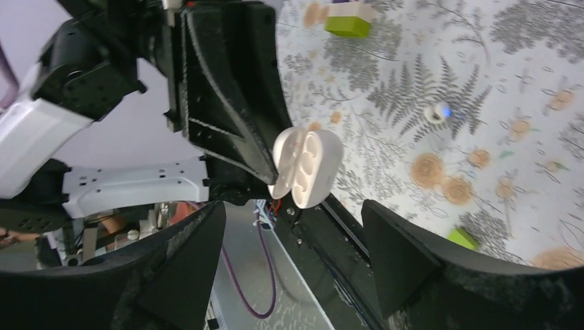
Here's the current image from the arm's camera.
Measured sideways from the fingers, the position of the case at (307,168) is 1.0 centimetres right.
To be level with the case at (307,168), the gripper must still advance 5.2 centimetres.
